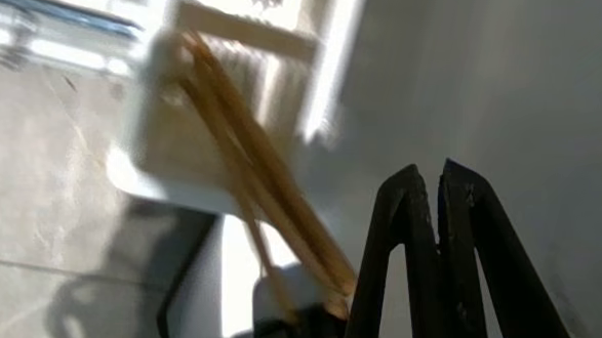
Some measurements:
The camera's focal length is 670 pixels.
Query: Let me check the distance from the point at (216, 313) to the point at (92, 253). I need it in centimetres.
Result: about 28.6 cm
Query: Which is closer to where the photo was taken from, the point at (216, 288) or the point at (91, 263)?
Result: the point at (216, 288)
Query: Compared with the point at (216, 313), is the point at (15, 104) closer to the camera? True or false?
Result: false
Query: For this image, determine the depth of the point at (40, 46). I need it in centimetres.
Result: about 68.6 cm
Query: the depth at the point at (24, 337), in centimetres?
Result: about 88.9 cm
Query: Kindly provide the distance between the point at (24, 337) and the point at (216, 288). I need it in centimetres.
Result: about 37.8 cm
